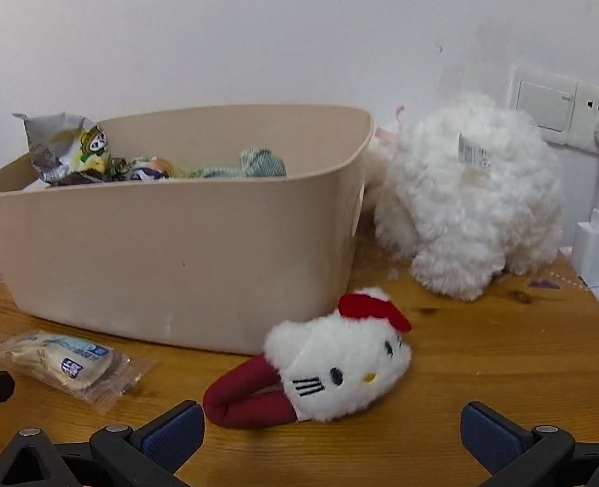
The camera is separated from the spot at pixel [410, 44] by 39 centimeters.
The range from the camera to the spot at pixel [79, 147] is 27 centimeters.
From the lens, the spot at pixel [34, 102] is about 45 centimeters away.
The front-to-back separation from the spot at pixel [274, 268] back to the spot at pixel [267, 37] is 22 centimeters.
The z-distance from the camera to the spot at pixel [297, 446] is 18 centimeters.
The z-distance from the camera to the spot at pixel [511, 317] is 26 centimeters.
